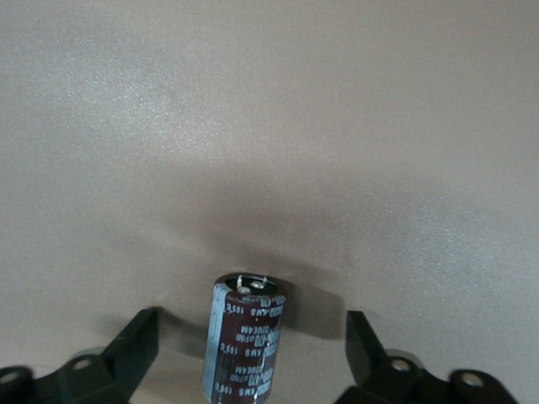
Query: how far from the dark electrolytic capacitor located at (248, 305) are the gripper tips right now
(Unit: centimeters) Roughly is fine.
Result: 5 centimeters
